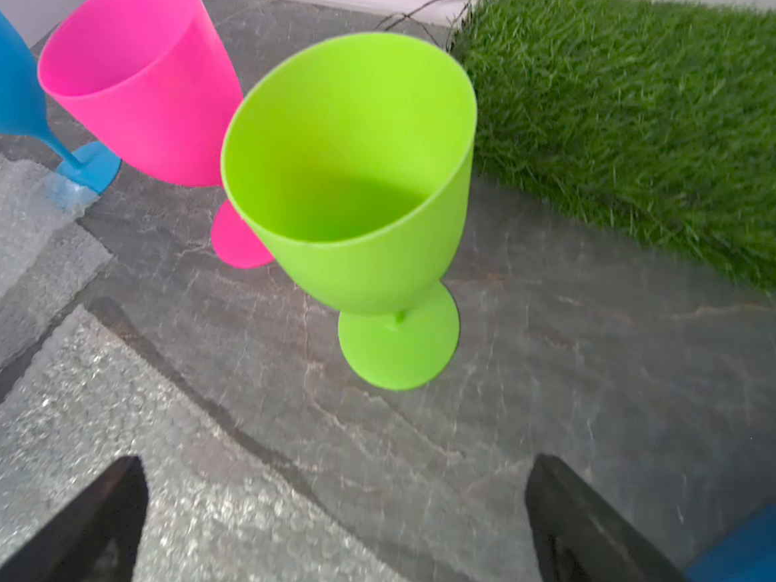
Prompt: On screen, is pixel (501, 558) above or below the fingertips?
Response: Pixel (501, 558) appears below the fingertips in the frame.

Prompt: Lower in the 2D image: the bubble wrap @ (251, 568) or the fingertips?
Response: The bubble wrap @ (251, 568) is lower in the 2D image.

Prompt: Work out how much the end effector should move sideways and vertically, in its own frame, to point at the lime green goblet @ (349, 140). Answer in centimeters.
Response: Move the gripper 0.6 cm right and 3.4 cm up.

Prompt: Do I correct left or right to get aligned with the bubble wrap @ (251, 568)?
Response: Hmm, left.

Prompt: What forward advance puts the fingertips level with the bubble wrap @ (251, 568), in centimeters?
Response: Roughly 7.2 cm.

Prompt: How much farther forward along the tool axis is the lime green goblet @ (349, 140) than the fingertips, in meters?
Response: The lime green goblet @ (349, 140): 0.128 m.

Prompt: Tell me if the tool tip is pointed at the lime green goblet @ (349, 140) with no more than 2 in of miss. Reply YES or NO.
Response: YES

